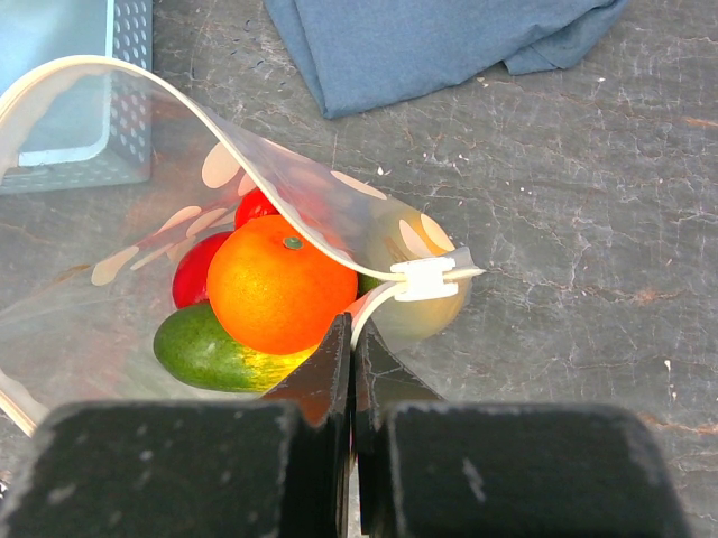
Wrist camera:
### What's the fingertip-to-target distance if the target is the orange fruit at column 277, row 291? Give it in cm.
6.9cm.

